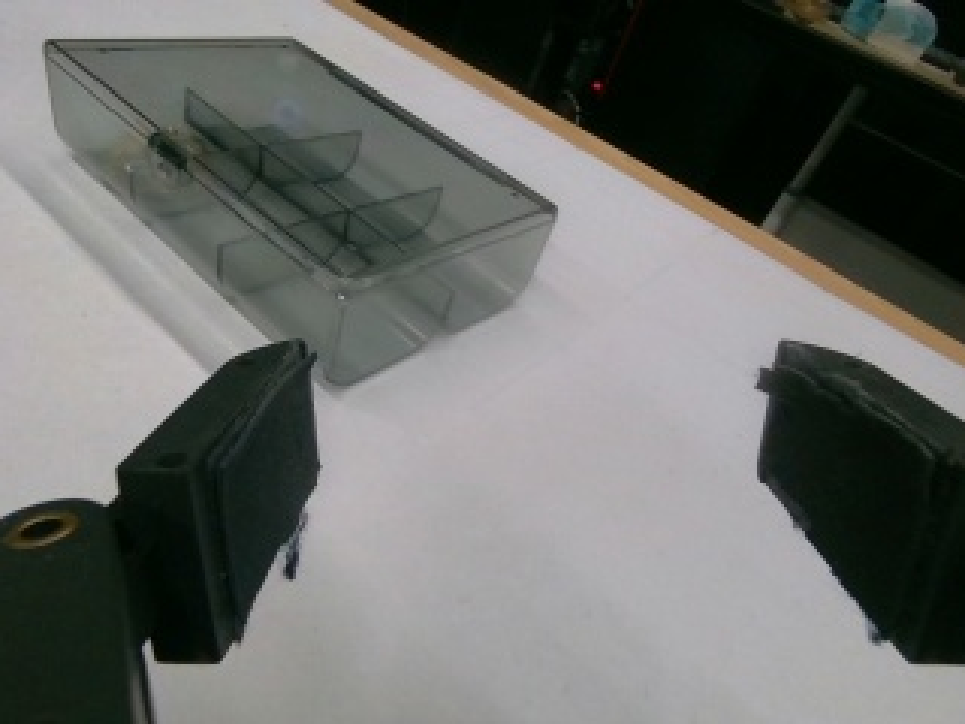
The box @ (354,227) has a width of 204 mm.
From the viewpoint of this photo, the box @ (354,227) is 274 mm away.
